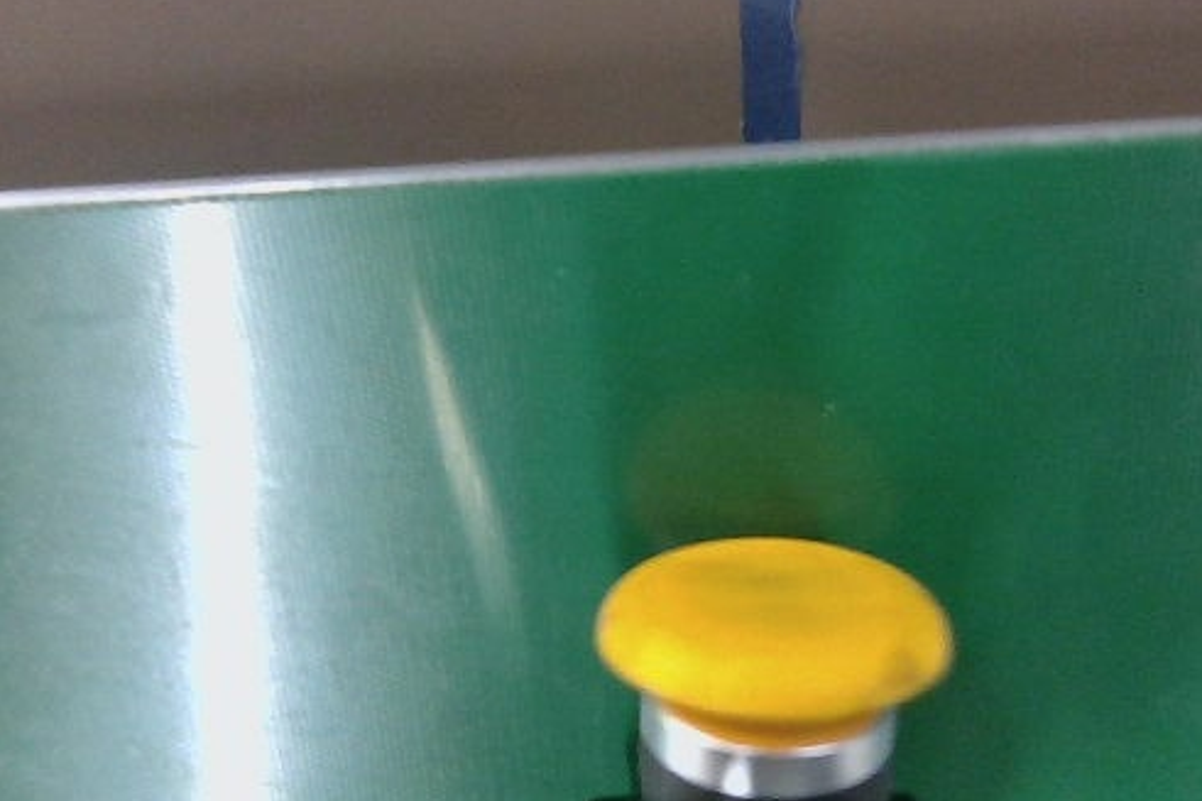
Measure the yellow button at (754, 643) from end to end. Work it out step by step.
Physical size ≈ 4.0 cm
Edges: (598, 643), (951, 643)
Size in pixels = 951 − 598 = 353 px
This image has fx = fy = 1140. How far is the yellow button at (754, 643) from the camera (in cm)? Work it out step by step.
Distance = focal length × physical size / size in pixels = 1140 × 4.0 / 353 = 12.9 cm
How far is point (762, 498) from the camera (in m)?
0.144
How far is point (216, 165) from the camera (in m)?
0.202
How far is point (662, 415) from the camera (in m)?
0.141
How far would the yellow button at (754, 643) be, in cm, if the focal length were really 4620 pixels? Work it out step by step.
Distance = focal length × physical size / size in pixels = 4620 × 4.0 / 353 = 52.4 cm
